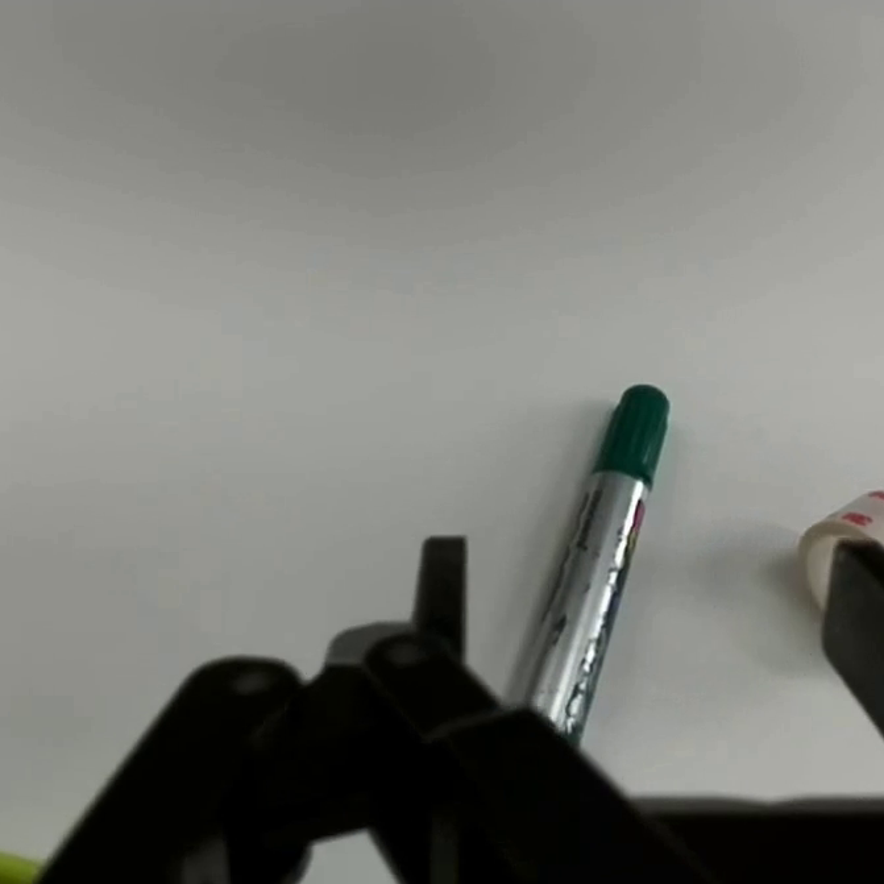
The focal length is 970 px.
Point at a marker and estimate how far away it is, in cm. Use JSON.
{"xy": [569, 607], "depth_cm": 25.9}
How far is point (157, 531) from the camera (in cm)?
25.6
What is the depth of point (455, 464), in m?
0.278
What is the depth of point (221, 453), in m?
0.268
